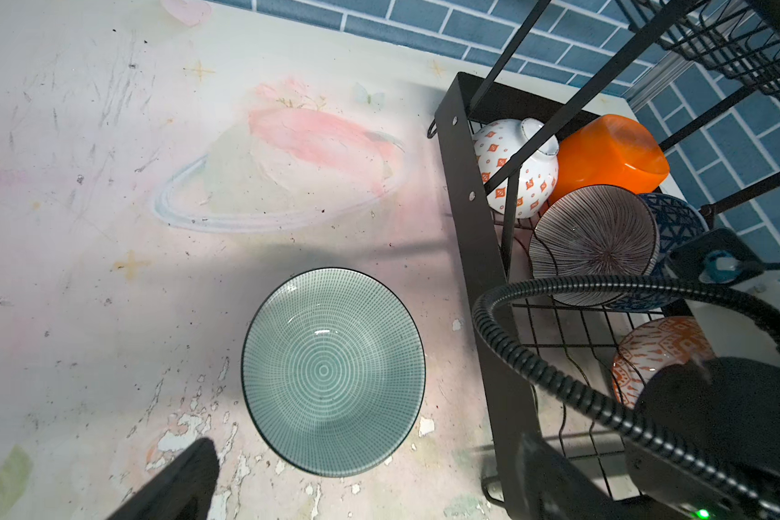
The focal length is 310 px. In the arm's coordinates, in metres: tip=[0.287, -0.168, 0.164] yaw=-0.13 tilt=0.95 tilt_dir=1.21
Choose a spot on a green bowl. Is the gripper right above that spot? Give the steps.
Green bowl: at (333, 370)
Where the gripper would land: (306, 441)
Error right in the picture ≈ 0.021 m
Error up in the picture ≈ 0.042 m
Picture right, in the arm's axes = (cos(yaw), sin(yaw)) = (cos(-0.13), sin(-0.13)) = (0.992, -0.130)
Picture up, in the arm's axes = (-sin(yaw), cos(yaw)) = (0.130, 0.992)
Move = error right × picture right + error up × picture up = 0.021 × (0.992, -0.130) + 0.042 × (0.130, 0.992) = (0.026, 0.039) m
Goal = tip + move = (0.287, -0.168) + (0.026, 0.039) = (0.313, -0.129) m
Length of the move = √(0.026² + 0.039²) = 0.047 m
Lined up (within 0.02 m)? 0.047 ≥ 0.02, so no
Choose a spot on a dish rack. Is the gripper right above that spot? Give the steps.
Dish rack: at (468, 186)
Where the gripper would land: (306, 441)
Error right in the picture ≈ 0.143 m
Error up in the picture ≈ 0.208 m
Picture right, in the arm's axes = (cos(yaw), sin(yaw)) = (cos(-0.13), sin(-0.13)) = (0.992, -0.130)
Picture up, in the arm's axes = (-sin(yaw), cos(yaw)) = (0.130, 0.992)
Move = error right × picture right + error up × picture up = 0.143 × (0.992, -0.130) + 0.208 × (0.130, 0.992) = (0.169, 0.188) m
Goal = tip + move = (0.287, -0.168) + (0.169, 0.188) = (0.456, 0.020) m
Length of the move = √(0.169² + 0.188²) = 0.253 m
Lined up (within 0.02 m)? 0.253 ≥ 0.02, so no
